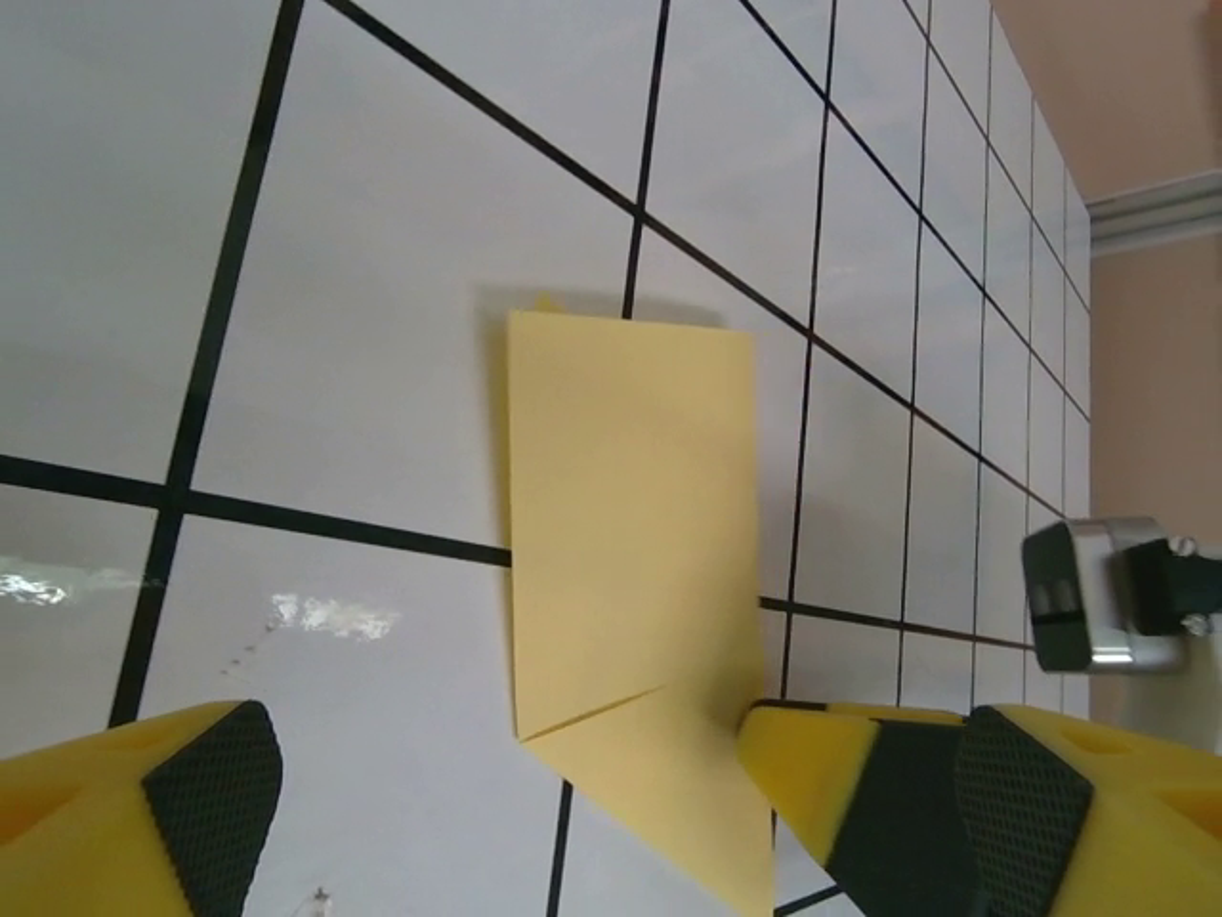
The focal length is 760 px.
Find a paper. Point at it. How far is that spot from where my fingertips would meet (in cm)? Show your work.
Where the fingertips would meet: pixel (618, 738), depth ≈ 9.4 cm
Paper: pixel (638, 654), depth ≈ 19.8 cm
Forward = object depth − fingertip depth = 19.8 − 9.4 = 10.4 cm
Right of the fingertips ≈ 0.7 cm
Down from the fingertips ≈ 1.6 cm
Total distance = √(forward² + right² + down²) = √(10.4² + 0.7² + 1.6²) = 10.5 cm
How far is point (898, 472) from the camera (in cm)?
33.7
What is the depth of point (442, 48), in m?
0.164
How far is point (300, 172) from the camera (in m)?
0.139
